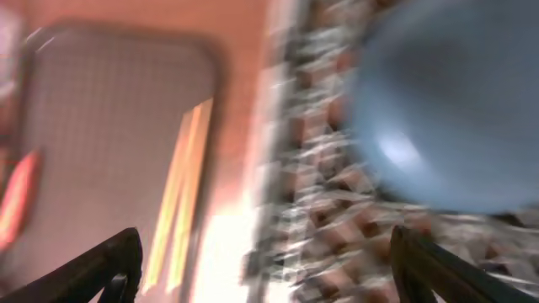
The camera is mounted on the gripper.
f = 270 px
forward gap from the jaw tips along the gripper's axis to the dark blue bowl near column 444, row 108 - 13.3 centimeters
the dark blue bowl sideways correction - Right by 13.6 centimeters
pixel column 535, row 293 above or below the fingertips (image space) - Below
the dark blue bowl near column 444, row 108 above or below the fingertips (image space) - Above
